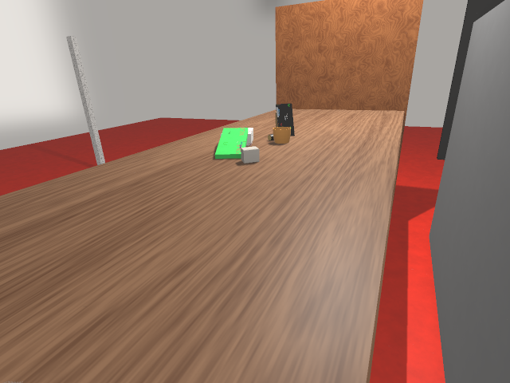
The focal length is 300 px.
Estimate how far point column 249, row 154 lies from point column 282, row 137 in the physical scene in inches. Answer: 8 in.
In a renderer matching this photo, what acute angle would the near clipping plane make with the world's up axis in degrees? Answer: 22°.
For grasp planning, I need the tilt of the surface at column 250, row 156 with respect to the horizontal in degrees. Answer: 90°.
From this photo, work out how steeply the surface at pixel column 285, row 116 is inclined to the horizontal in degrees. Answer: 69°.
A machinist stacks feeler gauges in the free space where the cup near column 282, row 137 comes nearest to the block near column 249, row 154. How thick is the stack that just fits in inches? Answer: 6 in.
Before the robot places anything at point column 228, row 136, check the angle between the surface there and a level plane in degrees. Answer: 14°.
